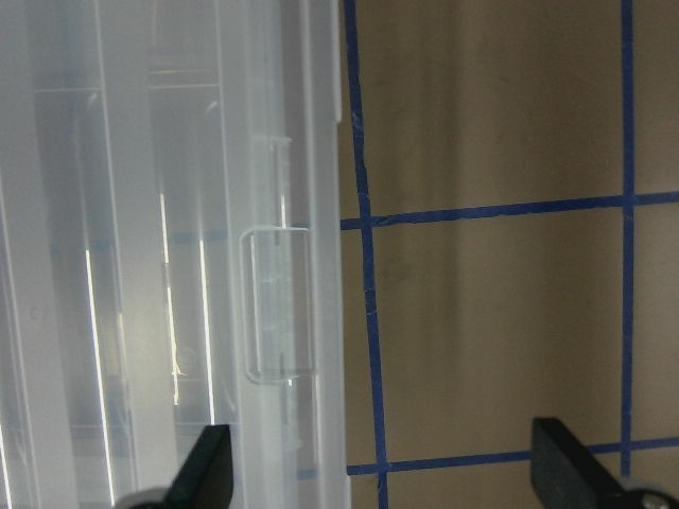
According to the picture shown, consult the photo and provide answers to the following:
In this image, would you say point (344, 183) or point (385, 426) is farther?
point (385, 426)

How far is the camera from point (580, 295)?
1.499 feet

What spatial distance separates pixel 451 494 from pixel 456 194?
29.2 centimetres

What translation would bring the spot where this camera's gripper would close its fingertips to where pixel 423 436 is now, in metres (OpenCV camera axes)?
(0.067, 0.117, 0.313)

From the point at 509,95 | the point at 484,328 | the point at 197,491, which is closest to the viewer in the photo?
the point at 197,491

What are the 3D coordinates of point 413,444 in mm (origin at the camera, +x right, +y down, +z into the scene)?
(69, 183, 474)

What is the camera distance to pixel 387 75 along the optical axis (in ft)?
1.40

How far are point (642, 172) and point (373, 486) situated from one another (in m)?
0.39

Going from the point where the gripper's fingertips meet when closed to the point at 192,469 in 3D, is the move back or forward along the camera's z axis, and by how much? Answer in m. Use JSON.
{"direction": "back", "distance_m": 0.041}

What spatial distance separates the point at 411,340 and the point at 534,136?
0.21 m

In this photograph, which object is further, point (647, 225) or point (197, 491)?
point (647, 225)

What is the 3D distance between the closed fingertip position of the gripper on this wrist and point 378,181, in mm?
305

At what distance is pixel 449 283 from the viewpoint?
453 mm

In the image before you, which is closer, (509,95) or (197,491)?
(197,491)

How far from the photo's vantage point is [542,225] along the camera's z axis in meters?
0.45

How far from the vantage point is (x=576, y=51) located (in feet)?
1.40

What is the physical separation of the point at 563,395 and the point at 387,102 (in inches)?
12.59

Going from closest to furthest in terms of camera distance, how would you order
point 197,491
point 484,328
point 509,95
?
point 197,491, point 509,95, point 484,328

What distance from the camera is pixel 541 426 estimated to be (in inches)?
5.45

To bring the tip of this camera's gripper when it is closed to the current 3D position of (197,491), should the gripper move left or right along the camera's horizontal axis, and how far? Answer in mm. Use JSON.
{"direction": "left", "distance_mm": 45}

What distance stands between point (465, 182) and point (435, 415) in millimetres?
220

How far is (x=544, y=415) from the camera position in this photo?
1.552 feet

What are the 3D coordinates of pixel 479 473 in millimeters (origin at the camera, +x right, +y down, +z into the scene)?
(134, 213, 480)

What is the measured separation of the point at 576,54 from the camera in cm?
42.7

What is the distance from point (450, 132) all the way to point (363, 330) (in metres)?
0.20

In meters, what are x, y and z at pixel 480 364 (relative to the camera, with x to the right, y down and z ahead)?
(0.130, 0.103, 0.464)

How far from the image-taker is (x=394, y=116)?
16.99 inches
